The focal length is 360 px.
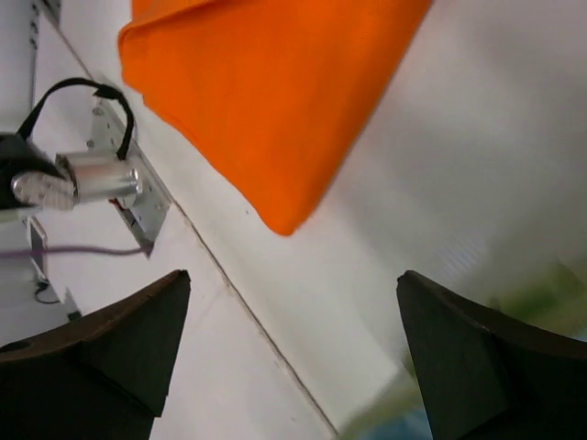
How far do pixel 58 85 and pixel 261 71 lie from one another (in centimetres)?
43.1

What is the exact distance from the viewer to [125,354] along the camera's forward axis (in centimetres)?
9.1

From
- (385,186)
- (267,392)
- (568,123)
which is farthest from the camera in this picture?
(267,392)

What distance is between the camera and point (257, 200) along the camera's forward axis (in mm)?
317

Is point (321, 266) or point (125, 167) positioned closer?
point (321, 266)

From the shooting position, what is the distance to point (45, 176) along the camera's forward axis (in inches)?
15.27

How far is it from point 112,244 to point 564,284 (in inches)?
23.75

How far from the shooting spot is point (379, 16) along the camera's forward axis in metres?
0.208

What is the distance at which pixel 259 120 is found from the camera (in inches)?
11.28

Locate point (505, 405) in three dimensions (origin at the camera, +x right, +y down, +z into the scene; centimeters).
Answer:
(4.2, 3.7, 7.2)

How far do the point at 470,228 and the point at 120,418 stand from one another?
0.217 meters

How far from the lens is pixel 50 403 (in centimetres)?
6.4

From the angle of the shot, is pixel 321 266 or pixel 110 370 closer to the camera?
pixel 110 370

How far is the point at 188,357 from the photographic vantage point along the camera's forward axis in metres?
0.516

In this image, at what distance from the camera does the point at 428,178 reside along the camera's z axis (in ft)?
0.799

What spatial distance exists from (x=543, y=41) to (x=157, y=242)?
1.517 ft

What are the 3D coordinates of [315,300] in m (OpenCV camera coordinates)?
(0.014, 0.071, 0.338)
